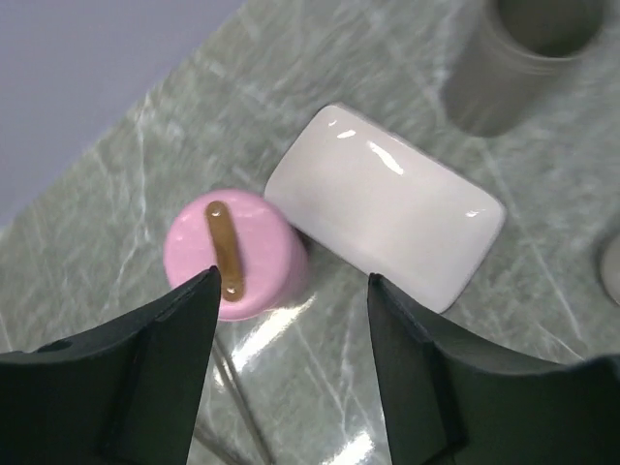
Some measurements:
How far must I push the gripper forward so the fingertips line up with the pink jar? Measure in m. No need to be exact. Return JSON.
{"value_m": 0.09}
You're trying to reach the pink jar. Move left or right? Return JSON.
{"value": "left"}
